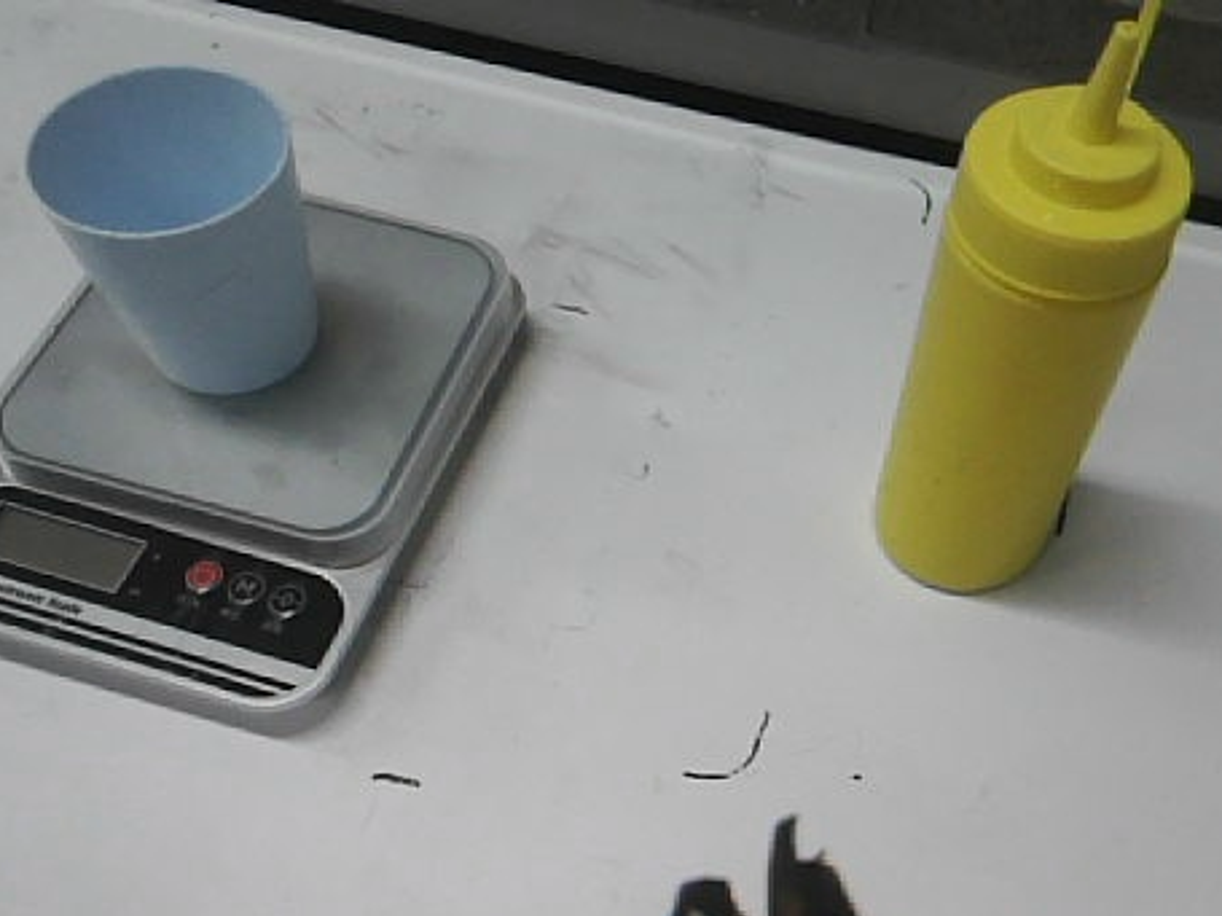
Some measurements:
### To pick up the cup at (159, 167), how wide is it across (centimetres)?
7.2 centimetres

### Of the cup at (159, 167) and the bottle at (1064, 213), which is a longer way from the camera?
the cup

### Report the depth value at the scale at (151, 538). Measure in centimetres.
43.8 centimetres

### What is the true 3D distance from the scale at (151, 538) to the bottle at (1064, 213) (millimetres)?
304 millimetres

